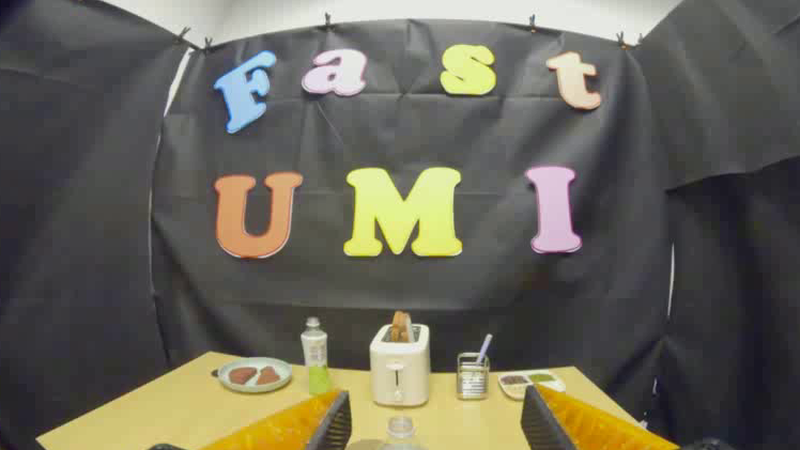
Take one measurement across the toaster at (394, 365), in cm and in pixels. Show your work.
Real size ≈ 12.9 cm
Edge pixels: (370, 365), (429, 365)
Size in the image = 429 - 370 = 59 px
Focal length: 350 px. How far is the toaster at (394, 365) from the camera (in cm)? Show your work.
Distance from the camera = focal length * real size / size in the image = 350 * 12.9 / 59 = 76.5 cm
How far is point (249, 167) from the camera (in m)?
1.00
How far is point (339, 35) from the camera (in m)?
1.03
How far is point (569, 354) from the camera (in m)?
1.00
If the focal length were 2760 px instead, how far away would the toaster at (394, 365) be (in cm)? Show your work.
Distance from the camera = focal length * real size / size in the image = 2760 * 12.9 / 59 = 603.5 cm
